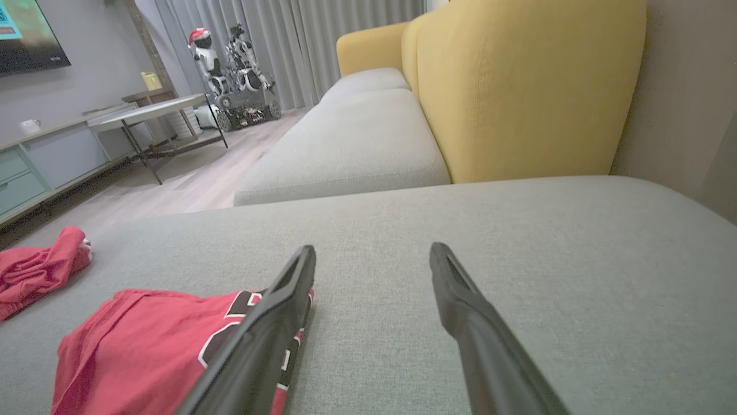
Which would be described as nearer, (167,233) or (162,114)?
(167,233)

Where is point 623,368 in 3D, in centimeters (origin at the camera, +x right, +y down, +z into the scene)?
(18.8, 10.2, 20.1)

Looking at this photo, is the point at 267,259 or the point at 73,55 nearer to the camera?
the point at 267,259

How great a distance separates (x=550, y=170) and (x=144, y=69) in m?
4.011

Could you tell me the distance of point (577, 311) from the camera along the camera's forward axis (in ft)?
0.796

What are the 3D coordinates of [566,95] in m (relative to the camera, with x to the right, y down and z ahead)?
(0.350, -0.238, 0.491)

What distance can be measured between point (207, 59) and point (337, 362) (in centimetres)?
401.4

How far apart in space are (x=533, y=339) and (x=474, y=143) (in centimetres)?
44.8

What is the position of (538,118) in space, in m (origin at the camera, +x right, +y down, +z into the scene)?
(0.313, -0.207, 0.517)

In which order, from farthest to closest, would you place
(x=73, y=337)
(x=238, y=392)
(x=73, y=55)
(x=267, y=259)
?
1. (x=73, y=55)
2. (x=267, y=259)
3. (x=73, y=337)
4. (x=238, y=392)

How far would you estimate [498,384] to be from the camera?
60 mm

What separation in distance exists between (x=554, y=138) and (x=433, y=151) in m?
0.273

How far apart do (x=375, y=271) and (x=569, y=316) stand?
0.185m

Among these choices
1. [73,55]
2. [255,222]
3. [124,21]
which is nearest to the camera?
[255,222]

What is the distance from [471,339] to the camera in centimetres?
7.3

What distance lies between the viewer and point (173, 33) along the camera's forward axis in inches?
131.33

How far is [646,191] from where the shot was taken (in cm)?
39.6

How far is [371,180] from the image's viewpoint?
0.668m

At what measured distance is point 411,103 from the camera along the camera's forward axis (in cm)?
119.0

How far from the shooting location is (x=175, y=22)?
328.1cm

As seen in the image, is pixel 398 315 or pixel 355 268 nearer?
pixel 398 315

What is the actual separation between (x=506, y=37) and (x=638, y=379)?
506mm

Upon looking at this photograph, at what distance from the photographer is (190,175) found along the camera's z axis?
202.1cm
